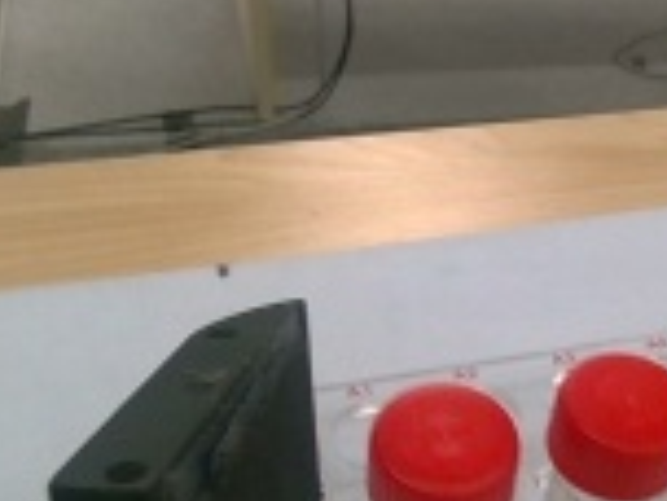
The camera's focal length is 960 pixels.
Prompt: i need the depth for the red-capped tubes at column 445, row 463
Response: About 124 mm.

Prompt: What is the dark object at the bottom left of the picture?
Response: It is a black, angular part with holes in it, likely a gripper finger.

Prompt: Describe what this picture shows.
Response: Two round red caps sit over a clear labelled rack on a white surface, next to a black angular part, with a light wooden strip and some dark cables behind.

Prompt: Answer this for the image: pixel column 647, row 120 closer to the camera than pixel column 256, row 76? Write 1 for yes and 0 for no.
Response: 1

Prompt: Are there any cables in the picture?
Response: Yes, dark cables can be seen in the background.

